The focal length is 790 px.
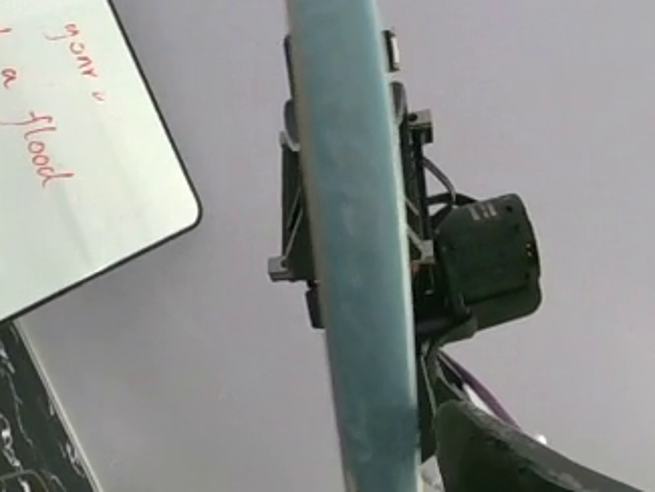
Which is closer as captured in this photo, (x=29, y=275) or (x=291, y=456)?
(x=29, y=275)

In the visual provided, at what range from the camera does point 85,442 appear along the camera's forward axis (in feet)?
2.893

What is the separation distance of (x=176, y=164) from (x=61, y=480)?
1.136ft

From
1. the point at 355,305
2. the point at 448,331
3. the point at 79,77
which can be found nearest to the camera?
the point at 355,305

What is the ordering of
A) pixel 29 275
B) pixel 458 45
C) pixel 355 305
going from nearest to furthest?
pixel 355 305 → pixel 29 275 → pixel 458 45

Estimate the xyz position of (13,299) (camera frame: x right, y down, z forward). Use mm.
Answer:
(-280, 47, 672)

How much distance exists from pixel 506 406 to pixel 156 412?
15.31 inches

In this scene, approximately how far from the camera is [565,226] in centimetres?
84.5

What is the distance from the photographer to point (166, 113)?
0.849m

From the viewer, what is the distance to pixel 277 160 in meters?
0.851

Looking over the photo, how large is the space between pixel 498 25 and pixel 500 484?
0.768 m

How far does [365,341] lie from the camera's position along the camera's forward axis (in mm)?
153

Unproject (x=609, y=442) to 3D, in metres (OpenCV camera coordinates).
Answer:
(0.300, 0.212, 0.865)

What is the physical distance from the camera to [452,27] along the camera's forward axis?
0.830 meters

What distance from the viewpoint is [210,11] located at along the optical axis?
0.838m

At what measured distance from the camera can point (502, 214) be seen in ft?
1.533

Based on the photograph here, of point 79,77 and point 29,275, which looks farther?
point 79,77

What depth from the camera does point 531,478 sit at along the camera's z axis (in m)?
0.108

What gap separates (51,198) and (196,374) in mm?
268

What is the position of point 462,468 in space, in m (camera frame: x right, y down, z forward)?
(0.023, 0.038, 0.136)

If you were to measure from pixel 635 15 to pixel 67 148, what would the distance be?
56.8 cm

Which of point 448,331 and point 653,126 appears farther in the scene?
point 653,126

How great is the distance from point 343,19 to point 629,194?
752mm
